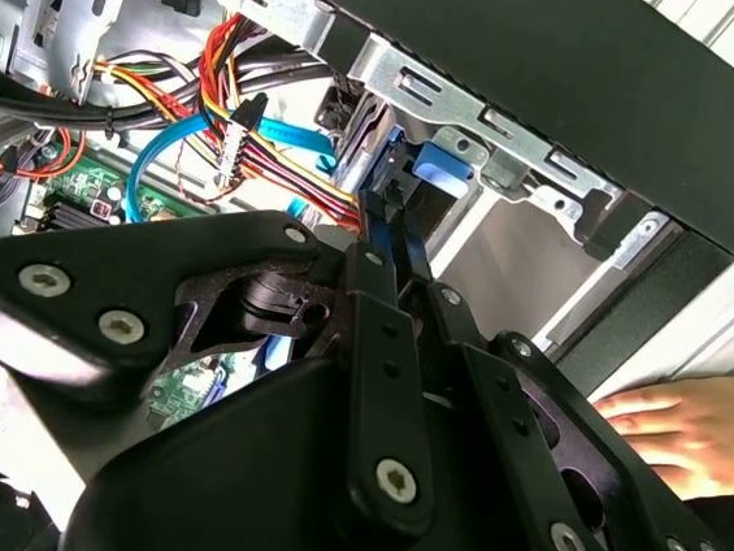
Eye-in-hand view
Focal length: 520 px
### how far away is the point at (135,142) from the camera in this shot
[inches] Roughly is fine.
Around 12in.

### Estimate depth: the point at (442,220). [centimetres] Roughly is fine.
The point at (442,220) sits about 17cm away.

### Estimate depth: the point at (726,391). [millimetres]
The point at (726,391) sits about 389mm away.

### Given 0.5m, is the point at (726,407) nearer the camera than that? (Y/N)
Y

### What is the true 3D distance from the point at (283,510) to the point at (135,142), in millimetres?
Roughly 298mm.

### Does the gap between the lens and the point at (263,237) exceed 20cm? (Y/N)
N

